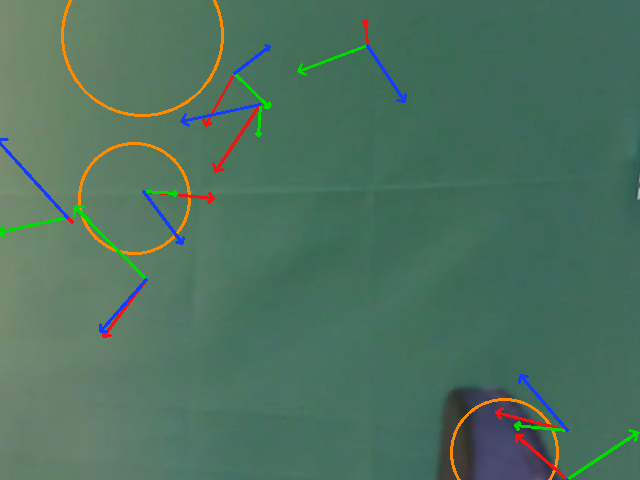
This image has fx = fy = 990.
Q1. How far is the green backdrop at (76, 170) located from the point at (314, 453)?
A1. 0.266 metres

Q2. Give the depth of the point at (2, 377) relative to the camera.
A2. 0.723 metres

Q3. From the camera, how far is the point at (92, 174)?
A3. 0.716 metres

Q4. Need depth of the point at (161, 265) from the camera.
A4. 0.705 metres

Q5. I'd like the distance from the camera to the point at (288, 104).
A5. 0.695 metres

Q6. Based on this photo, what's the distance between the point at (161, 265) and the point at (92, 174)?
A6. 0.086 metres

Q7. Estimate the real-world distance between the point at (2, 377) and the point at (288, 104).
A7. 0.291 metres

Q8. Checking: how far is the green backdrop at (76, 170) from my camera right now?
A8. 0.719 metres

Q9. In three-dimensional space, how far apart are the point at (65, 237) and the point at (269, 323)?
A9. 0.165 metres

